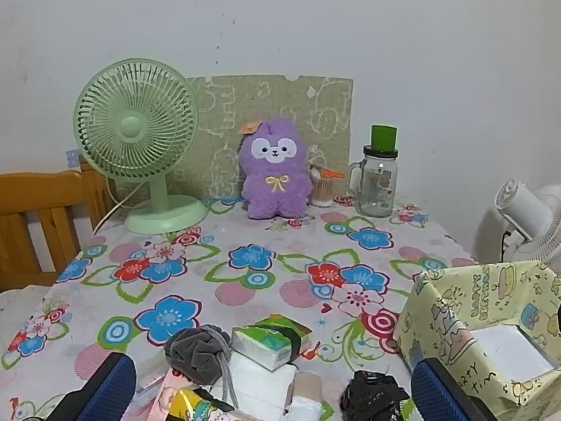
The 3D distance between the yellow cartoon-printed box seen at [481, 298] and the purple plush toy seen at [276, 185] comes to 42.8 centimeters.
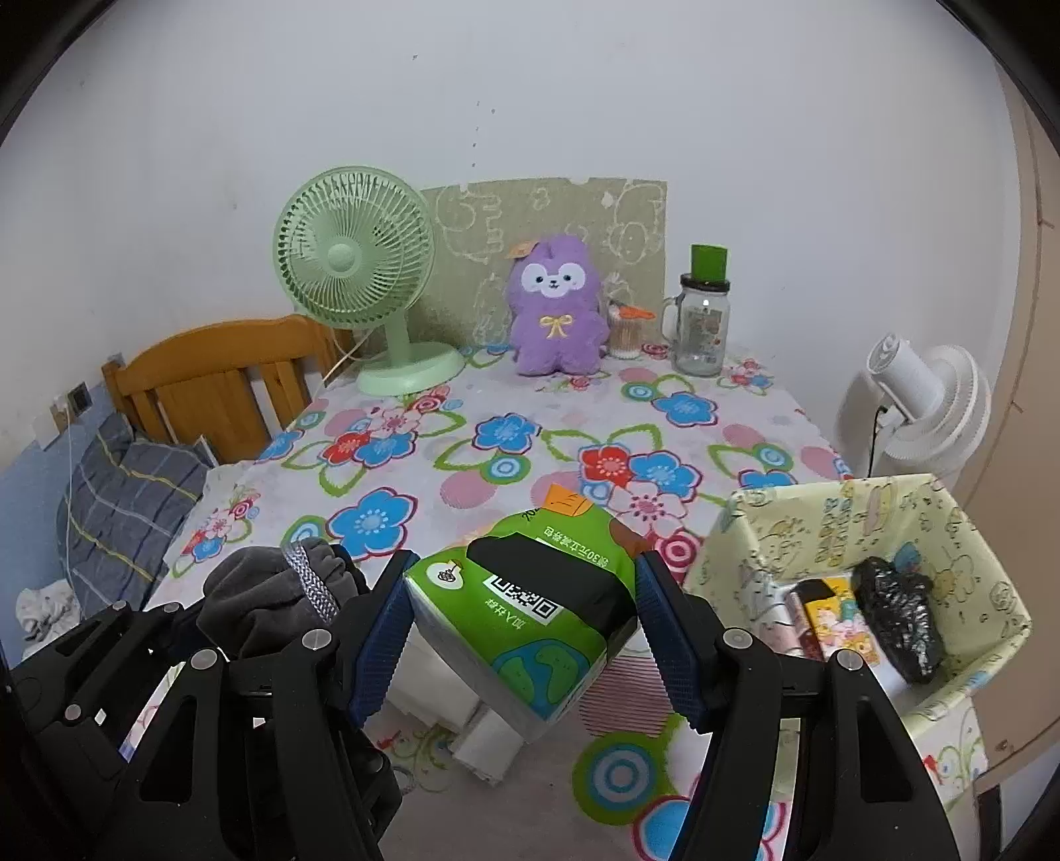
The 3D distance between the box seen at [770, 539] and the plush seen at [554, 288] comes to 44.3 centimeters.
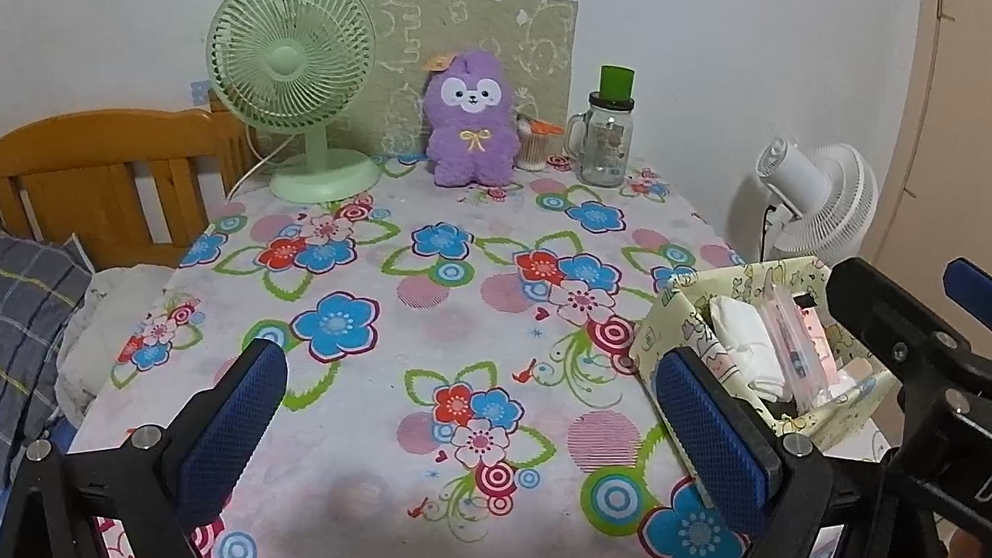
The 3D distance between the white floor fan seen at [828, 194] and the green lid seen at [615, 80] comes to 52.1 centimeters.
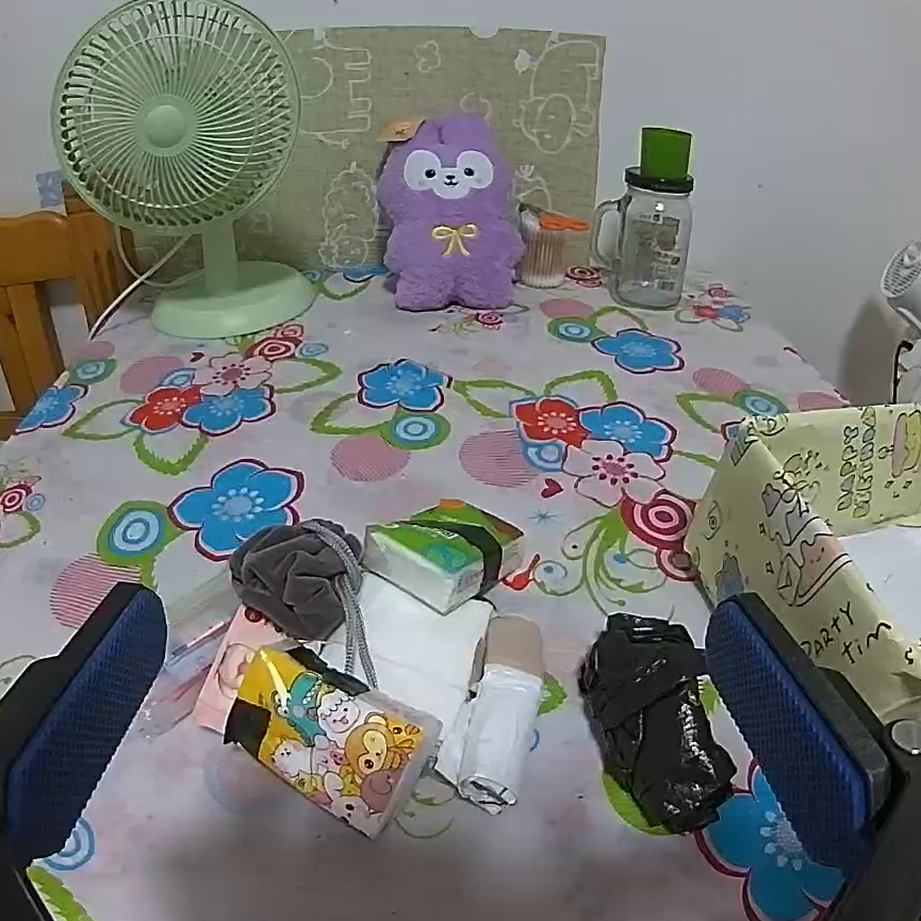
The 3D distance between the green lid seen at [667, 149] and the purple plush toy seen at [454, 245] comes to 23.4 centimeters.
